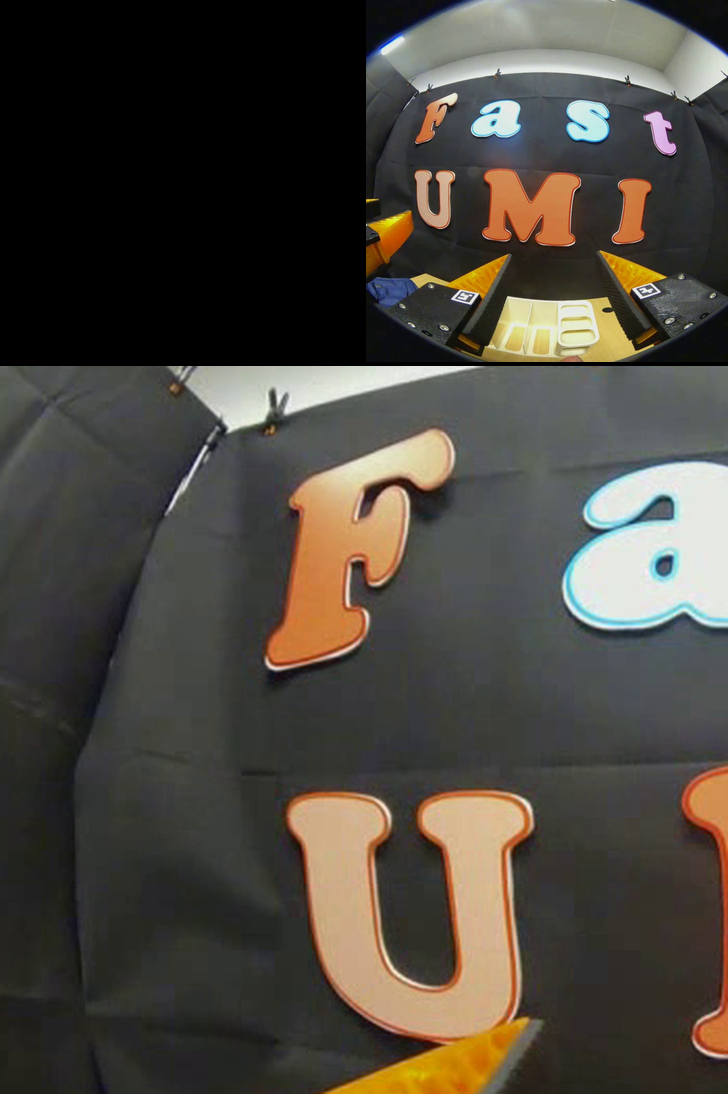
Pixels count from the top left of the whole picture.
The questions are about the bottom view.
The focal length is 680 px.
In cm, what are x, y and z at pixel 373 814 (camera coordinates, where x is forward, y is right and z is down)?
(77.6, 0.8, 10.8)

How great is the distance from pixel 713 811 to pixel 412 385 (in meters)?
0.934

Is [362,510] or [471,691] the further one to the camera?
[362,510]

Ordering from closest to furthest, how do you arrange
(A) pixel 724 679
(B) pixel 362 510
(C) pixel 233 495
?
1. (A) pixel 724 679
2. (B) pixel 362 510
3. (C) pixel 233 495

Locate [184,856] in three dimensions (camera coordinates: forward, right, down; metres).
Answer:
(0.884, -0.262, 0.183)

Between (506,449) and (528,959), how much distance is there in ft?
2.410

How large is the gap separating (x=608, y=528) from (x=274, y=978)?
2.504 feet

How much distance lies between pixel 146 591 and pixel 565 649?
2.477 feet

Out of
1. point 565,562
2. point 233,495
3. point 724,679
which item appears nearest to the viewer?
point 724,679

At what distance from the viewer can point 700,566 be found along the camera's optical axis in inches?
24.63

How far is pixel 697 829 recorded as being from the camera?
0.568m

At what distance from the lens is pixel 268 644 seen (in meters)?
0.945

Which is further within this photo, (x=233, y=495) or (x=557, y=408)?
(x=233, y=495)

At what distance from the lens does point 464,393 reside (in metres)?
0.944

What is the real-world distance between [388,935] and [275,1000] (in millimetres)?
227

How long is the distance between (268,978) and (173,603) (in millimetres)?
636

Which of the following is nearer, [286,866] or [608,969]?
[608,969]

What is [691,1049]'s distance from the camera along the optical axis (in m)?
0.524

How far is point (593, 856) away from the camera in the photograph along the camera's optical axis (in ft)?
2.042

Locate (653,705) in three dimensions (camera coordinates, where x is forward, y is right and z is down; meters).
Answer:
(0.620, 0.290, -0.027)

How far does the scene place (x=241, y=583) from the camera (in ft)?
3.419

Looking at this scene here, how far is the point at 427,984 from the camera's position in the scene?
2.293 ft

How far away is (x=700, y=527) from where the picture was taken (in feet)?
2.101
